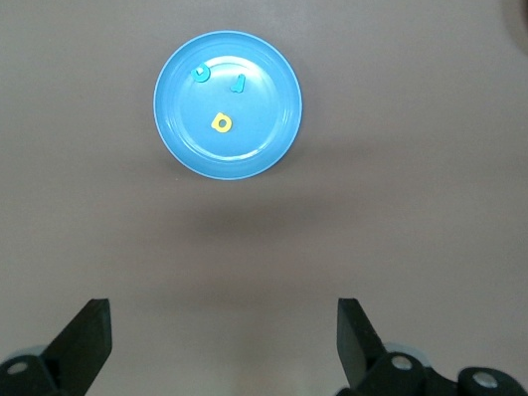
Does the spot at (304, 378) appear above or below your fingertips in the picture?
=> below
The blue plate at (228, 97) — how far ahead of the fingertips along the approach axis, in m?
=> 0.376 meters
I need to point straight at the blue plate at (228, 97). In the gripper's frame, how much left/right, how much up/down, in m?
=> left: 0.020 meters and up: 0.118 meters
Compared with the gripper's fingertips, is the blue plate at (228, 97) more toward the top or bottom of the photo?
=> top
